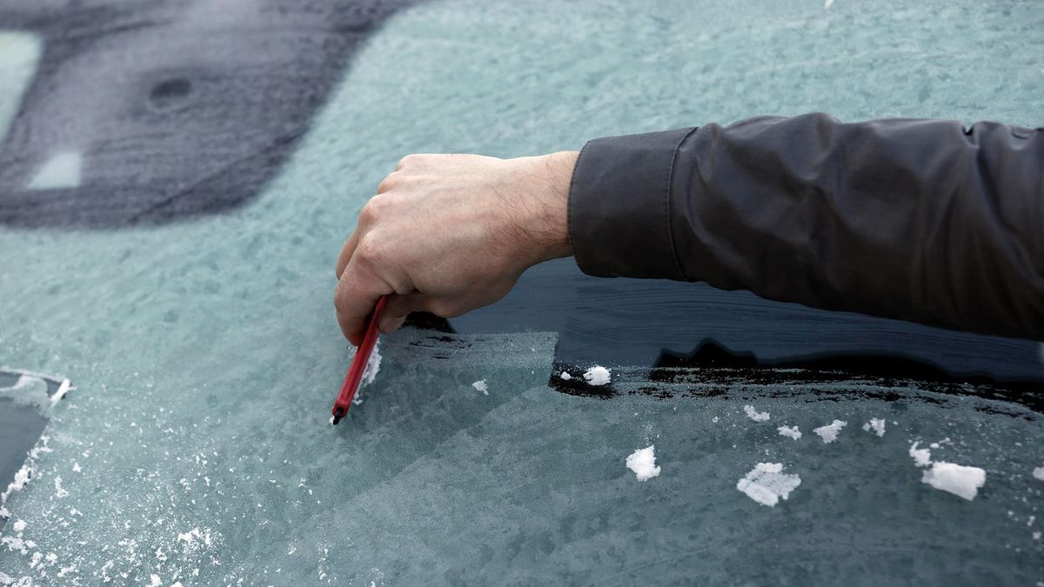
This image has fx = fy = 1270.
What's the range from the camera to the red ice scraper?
85.6 cm.
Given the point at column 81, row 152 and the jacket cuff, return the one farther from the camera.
The point at column 81, row 152.
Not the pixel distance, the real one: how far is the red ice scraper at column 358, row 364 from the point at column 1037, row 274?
43.0 cm.
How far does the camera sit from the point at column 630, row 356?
84.7 cm.
